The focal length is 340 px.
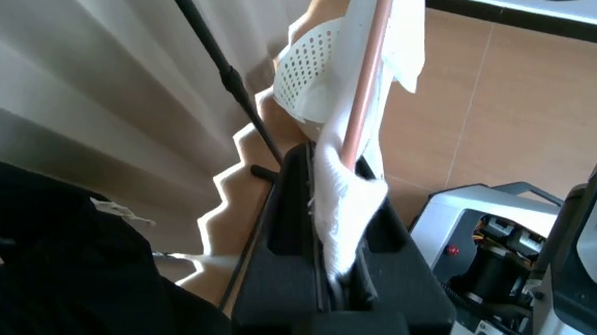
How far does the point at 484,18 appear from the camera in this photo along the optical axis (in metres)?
1.434

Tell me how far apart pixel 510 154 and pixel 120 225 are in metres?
1.321

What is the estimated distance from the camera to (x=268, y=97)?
4.911 feet

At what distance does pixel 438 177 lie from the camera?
127.2cm

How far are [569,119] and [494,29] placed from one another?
489 millimetres

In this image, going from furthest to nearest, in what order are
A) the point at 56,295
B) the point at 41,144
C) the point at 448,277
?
the point at 448,277 → the point at 41,144 → the point at 56,295

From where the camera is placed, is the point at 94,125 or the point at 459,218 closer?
the point at 94,125

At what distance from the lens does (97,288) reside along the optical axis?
0.342 metres

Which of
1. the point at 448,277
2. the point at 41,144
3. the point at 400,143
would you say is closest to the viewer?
the point at 41,144

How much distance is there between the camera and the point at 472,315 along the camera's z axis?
3.206ft

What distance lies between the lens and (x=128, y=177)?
79.4 centimetres

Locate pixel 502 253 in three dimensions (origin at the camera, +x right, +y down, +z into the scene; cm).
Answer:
(60.7, 25.7, 98.2)

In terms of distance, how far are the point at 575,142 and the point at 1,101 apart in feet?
5.364

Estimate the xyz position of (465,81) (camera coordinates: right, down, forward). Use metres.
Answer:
(0.694, -0.360, 1.381)

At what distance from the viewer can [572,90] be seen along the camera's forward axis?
1.284 metres

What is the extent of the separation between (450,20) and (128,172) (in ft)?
4.791

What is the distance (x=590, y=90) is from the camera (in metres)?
1.270

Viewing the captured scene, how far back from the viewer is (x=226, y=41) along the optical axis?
0.998 metres

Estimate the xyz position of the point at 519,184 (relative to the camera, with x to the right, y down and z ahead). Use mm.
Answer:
(681, 53, 1016)

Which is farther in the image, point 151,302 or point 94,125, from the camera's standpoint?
point 94,125

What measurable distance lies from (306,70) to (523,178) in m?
0.909

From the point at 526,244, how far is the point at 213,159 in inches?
41.75

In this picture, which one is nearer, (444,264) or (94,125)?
(94,125)
